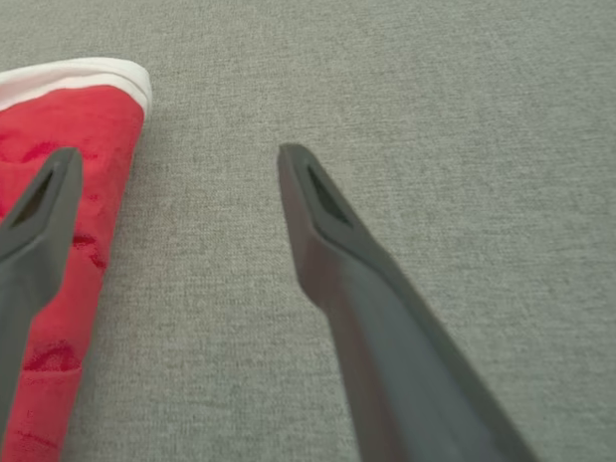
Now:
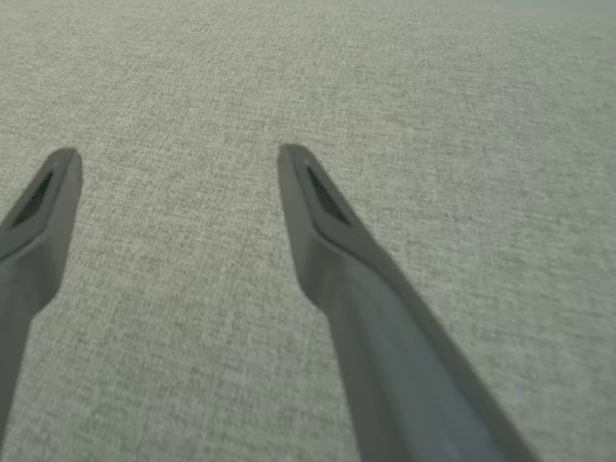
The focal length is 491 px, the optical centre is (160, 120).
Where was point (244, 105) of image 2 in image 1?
[71, 45]
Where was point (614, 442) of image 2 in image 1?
[228, 142]
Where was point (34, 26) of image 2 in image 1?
out of view
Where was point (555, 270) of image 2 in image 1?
[219, 82]
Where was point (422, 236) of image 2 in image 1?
[159, 85]
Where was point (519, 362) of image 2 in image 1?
[194, 124]
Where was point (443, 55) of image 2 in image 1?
out of view
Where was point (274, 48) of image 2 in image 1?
[92, 6]
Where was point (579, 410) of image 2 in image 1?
[216, 134]
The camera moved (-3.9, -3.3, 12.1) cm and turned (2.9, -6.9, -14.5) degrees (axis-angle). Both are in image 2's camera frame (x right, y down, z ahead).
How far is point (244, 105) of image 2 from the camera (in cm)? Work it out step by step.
Match in image 1: (71, 45)
Lens distortion: small
Corrected for the turn = (71, 45) rotated by (-2.9, 6.9, 14.5) degrees = (149, 59)
Disparity in x = 149 - 244 = -95 px
Pixels from centre = 149 - 160 = -11 px
Depth = (focal length · move right - pixels from centre · move ahead) / disparity = (491 · (-3.9) - (-11) · 12.1) / (-95) = (-1914.9 - (-133.1)) / (-95) = -1781.8 / (-95) = 18.8 cm
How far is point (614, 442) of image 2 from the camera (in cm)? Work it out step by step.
Match in image 1: (228, 142)
Lens distortion: too large to triangulate
Depth ≈ 9.2 cm
